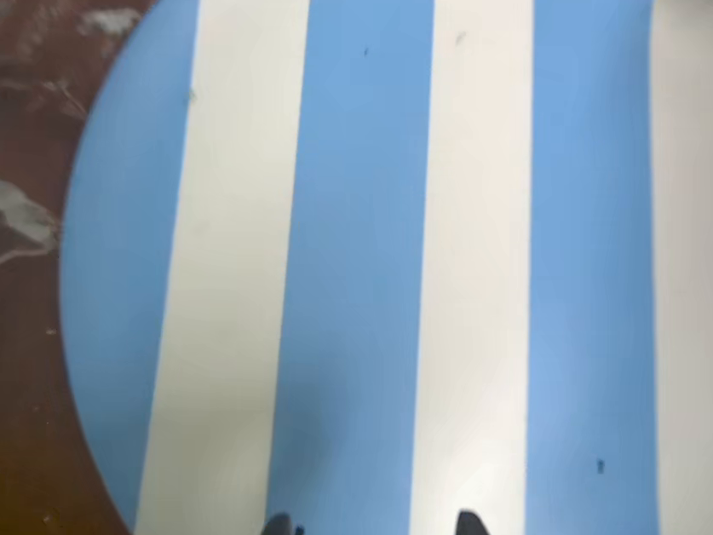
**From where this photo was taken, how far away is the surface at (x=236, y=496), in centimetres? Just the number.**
14.5

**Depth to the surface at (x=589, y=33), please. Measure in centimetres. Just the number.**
15.7

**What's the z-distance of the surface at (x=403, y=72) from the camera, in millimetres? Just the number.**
154

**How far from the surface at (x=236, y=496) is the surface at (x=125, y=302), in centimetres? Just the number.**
5.2

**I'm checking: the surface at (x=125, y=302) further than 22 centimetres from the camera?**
No.

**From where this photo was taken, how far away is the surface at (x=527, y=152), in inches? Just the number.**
6.1

